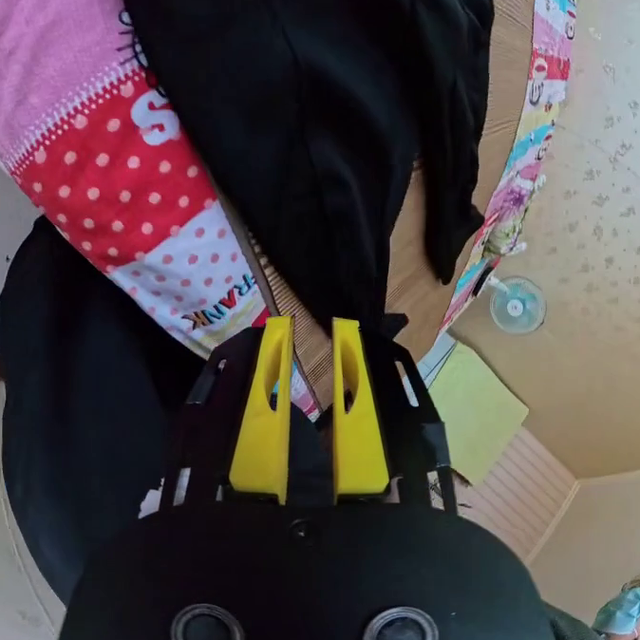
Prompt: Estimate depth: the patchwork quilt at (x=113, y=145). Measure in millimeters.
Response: 117 millimeters

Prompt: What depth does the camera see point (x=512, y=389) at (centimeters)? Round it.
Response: 201 centimeters

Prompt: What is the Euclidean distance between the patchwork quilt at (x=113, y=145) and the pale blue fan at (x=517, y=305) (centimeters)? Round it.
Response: 176 centimeters

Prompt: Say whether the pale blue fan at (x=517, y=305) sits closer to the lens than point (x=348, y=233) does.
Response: no

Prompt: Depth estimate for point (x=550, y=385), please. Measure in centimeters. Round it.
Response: 163 centimeters

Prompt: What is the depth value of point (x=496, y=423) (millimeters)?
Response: 1974 millimeters

